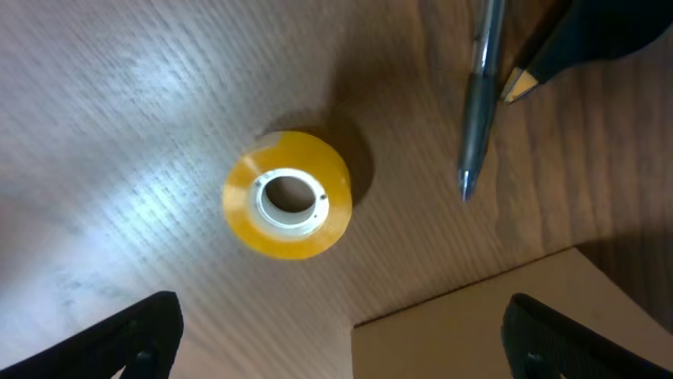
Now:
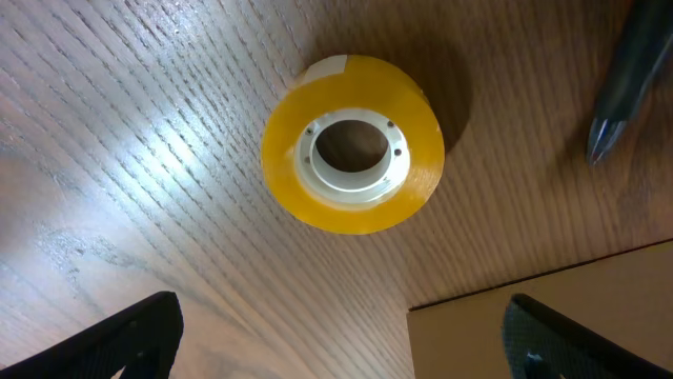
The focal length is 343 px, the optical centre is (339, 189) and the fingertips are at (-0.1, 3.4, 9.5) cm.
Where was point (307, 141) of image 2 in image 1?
[256, 191]
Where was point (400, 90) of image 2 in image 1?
[316, 156]
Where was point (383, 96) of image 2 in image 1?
[307, 160]
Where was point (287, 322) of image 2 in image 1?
[252, 343]
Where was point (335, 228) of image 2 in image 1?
[280, 255]
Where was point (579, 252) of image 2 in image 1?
[478, 270]
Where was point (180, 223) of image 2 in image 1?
[163, 257]
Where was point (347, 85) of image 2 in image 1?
[282, 152]
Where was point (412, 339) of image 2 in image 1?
[356, 354]
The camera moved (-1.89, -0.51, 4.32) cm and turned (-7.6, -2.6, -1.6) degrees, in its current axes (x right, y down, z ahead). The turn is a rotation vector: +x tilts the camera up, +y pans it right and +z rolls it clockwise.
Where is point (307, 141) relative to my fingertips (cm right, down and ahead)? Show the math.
In image 1: (256, 191)
Lens distortion: small
Without the rotation = (256, 191) rotated by (7.6, 2.6, 1.6) degrees = (272, 143)
Shift in x = 272 - 307 = -35 px
Pixels from centre = 272 - 339 = -67 px
Depth = (focal length * move right - pixels from centre * move ahead) / shift = (343 * (-1.89) - (-67) * 4.32) / (-35) = (-648.27 - (-289.44)) / (-35) = -358.83 / (-35) = 10.3 cm
Right of the camera = (x - centre x) * depth / focal length = (307 - 339) * 10.3 / 343 = -1.0 cm
Down from the camera = (y - centre y) * depth / focal length = (141 - 189) * 10.3 / 343 = -1.4 cm
Offset = (right, down, depth) - fingertips = (-1.0, -1.4, 10.3) - (-0.1, 3.4, 9.5) = (-0.9, -4.8, 0.8) cm
If I closed now, would that point be between the fingertips? no
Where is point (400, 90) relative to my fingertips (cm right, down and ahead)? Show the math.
In image 1: (316, 156)
Lens distortion: small
Without the rotation = (316, 156) rotated by (7.6, 2.6, 1.6) degrees = (333, 109)
Shift in x = 333 - 400 = -67 px
Pixels from centre = 333 - 339 = -6 px
Depth = (focal length * move right - pixels from centre * move ahead) / shift = (343 * (-1.89) - (-6) * 4.32) / (-67) = (-648.27 - (-25.92)) / (-67) = -622.35 / (-67) = 9.3 cm
Right of the camera = (x - centre x) * depth / focal length = (400 - 339) * 9.3 / 343 = 1.7 cm
Down from the camera = (y - centre y) * depth / focal length = (90 - 189) * 9.3 / 343 = -2.7 cm
Offset = (right, down, depth) - fingertips = (1.7, -2.7, 9.3) - (-0.1, 3.4, 9.5) = (1.8, -6.1, -0.2) cm
If I closed now, would that point be between the fingertips? no
